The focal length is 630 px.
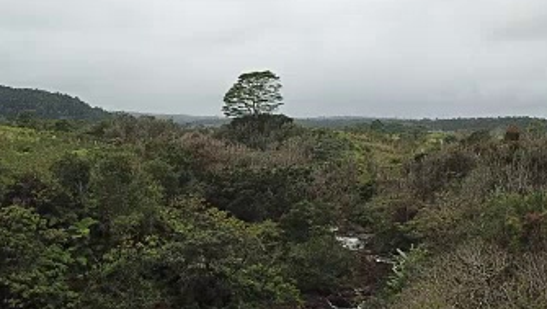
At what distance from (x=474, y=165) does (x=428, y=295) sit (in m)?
25.5

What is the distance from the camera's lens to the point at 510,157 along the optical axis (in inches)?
1575

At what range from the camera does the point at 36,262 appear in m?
18.4

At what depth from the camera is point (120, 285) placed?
1890 cm

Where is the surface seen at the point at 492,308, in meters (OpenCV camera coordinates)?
(5.00, 3.54, 14.82)

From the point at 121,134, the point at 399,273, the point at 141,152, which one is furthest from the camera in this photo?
the point at 121,134

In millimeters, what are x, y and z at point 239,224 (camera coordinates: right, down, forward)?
(-1532, 3085, 27329)

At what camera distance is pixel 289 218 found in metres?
31.7

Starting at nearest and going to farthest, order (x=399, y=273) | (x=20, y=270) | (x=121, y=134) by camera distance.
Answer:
(x=20, y=270)
(x=399, y=273)
(x=121, y=134)

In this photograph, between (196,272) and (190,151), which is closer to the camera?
(196,272)

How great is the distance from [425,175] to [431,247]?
15.4 m

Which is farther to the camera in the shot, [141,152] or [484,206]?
[141,152]

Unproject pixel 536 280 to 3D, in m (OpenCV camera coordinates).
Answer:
(6.55, 3.17, 16.29)

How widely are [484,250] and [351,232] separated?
68.3ft

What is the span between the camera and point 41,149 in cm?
3181

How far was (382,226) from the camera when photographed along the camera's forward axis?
1410 inches

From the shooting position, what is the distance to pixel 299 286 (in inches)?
1101

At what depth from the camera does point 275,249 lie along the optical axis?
2787 cm

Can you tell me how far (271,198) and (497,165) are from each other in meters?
13.5

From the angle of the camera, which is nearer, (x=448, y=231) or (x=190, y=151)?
(x=448, y=231)

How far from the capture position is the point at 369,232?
4087cm

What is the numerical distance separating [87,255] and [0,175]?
506 centimetres

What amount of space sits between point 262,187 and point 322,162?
14.6 meters
